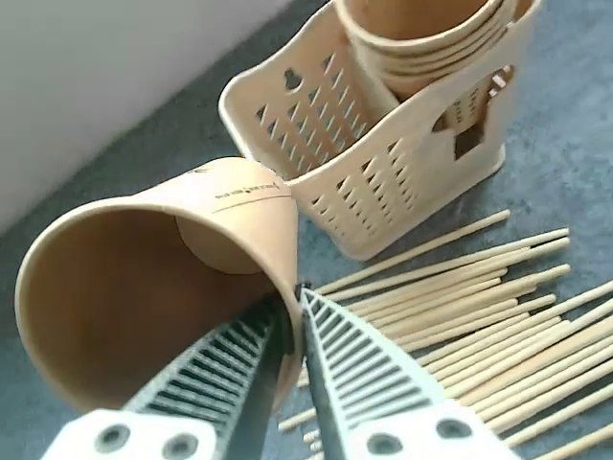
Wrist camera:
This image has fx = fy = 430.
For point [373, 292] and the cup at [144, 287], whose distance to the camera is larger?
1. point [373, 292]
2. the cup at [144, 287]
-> 1
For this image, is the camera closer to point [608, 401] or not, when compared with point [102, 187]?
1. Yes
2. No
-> 1
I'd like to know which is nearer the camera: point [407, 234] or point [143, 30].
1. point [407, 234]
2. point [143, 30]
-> 1
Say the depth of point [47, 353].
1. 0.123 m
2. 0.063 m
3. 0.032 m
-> 1
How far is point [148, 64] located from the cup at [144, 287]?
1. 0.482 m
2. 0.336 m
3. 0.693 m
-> 2
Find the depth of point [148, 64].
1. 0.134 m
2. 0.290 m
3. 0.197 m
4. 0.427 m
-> 4
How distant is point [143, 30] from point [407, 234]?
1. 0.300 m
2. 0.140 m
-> 1
